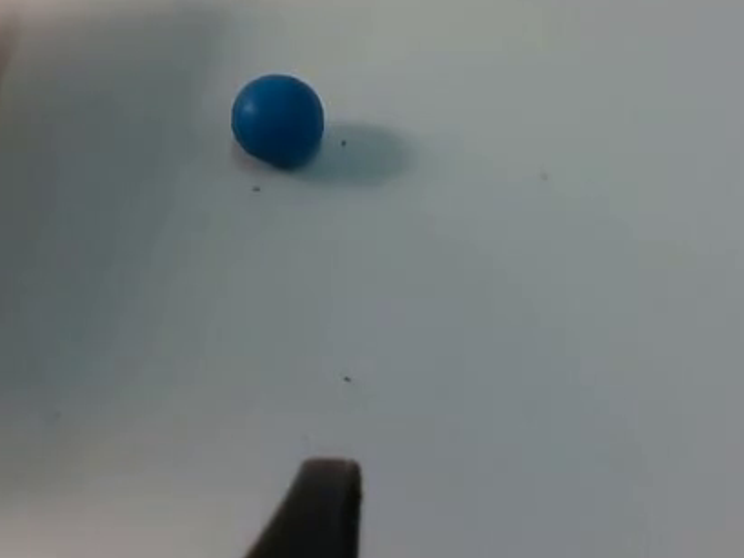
1. Determine the physical width of the ball. Give it in cm. Tell me briefly.
The true width of the ball is 4 cm.
2. what is distance of the ball to the camera
Give it in cm. Tell me briefly.
Seen from the camera, the ball lies at a depth of 51 cm.
